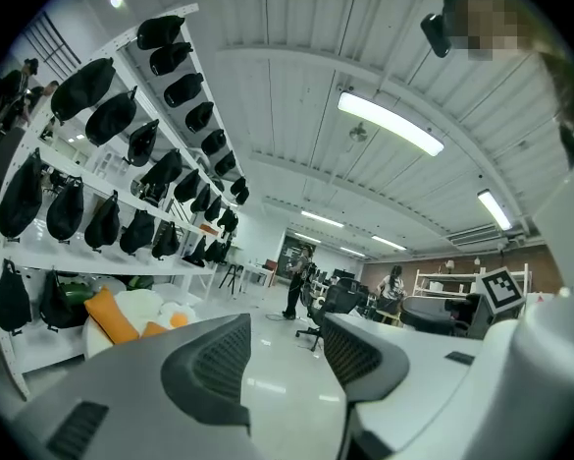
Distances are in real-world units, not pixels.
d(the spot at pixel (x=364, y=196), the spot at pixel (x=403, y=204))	3.2 feet.
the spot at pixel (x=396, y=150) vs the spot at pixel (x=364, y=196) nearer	The spot at pixel (x=396, y=150).
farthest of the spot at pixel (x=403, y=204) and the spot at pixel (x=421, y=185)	The spot at pixel (x=403, y=204).
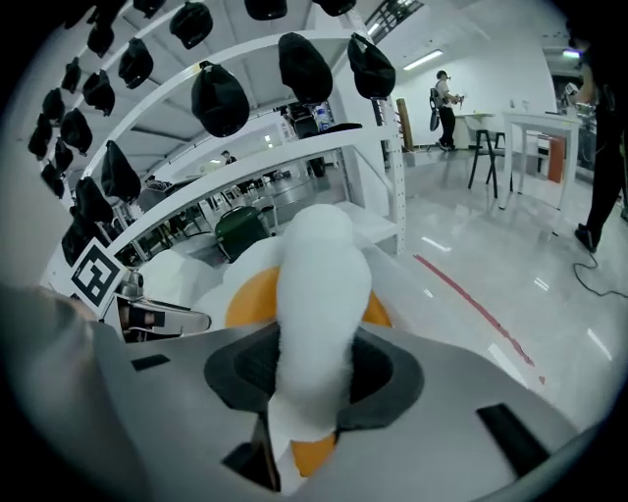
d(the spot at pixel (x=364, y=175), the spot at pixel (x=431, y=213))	2.0 feet.
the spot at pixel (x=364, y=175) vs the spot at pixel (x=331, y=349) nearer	The spot at pixel (x=331, y=349).
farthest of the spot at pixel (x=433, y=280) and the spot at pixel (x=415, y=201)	The spot at pixel (x=415, y=201).
